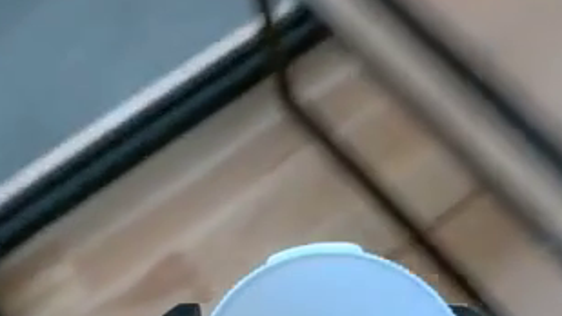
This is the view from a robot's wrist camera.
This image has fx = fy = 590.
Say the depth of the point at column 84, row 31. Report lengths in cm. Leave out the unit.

143.3

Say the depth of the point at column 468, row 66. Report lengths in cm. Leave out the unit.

21.0

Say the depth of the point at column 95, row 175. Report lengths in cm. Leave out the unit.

34.7

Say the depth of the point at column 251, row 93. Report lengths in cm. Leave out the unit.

37.5

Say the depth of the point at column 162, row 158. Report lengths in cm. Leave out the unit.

36.0

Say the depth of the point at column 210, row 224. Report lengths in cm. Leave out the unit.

34.1

